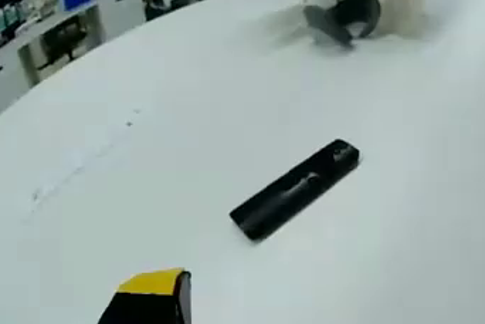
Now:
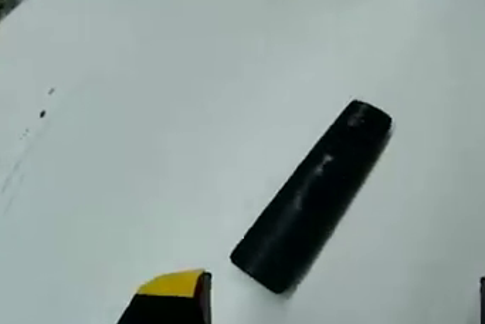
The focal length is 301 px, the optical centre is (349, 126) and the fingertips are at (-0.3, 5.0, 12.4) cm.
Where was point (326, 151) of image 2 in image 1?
[312, 171]
